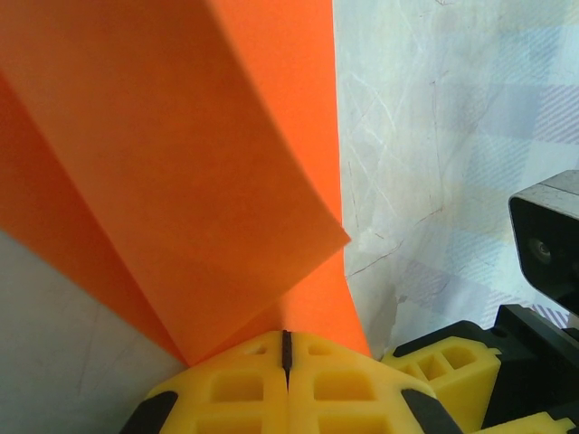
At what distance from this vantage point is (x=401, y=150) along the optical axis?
117mm

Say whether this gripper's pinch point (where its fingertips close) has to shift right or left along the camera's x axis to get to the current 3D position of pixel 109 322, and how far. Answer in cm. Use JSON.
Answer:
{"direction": "left", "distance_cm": 3.0}

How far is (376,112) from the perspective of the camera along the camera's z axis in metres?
0.101

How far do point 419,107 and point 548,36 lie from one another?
16.9 centimetres

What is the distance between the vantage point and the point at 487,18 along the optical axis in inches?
5.53

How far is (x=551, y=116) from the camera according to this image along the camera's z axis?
0.283 metres

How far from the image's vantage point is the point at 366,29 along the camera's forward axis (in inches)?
3.49

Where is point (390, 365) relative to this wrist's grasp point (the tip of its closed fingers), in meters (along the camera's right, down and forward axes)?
(0.042, 0.025, 0.051)

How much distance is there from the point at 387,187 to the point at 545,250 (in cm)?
6.2

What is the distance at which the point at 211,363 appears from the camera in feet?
0.241

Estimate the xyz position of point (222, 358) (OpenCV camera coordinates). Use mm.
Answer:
(-13, 30, 75)

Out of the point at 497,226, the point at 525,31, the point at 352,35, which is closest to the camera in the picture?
the point at 352,35

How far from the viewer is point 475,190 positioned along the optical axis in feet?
0.608

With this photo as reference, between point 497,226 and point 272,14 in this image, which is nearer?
point 272,14

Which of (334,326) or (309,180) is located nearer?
(309,180)

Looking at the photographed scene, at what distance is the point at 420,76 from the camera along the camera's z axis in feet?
0.373

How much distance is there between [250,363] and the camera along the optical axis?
7.3 cm

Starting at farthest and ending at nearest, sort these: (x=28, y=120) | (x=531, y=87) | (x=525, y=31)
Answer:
1. (x=531, y=87)
2. (x=525, y=31)
3. (x=28, y=120)

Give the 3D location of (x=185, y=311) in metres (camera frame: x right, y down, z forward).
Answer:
(-0.019, 0.018, 0.068)

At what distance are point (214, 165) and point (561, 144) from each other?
0.413 m

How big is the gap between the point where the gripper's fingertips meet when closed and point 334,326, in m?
0.023

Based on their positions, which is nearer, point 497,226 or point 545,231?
point 545,231

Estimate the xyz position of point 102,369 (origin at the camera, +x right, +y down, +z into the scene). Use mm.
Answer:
(-31, 26, 61)

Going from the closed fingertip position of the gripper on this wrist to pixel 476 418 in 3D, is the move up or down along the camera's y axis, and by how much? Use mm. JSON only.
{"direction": "down", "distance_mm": 43}

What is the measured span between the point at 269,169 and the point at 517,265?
358mm

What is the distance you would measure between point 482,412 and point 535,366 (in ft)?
0.087

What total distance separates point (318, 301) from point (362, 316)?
3.5 centimetres
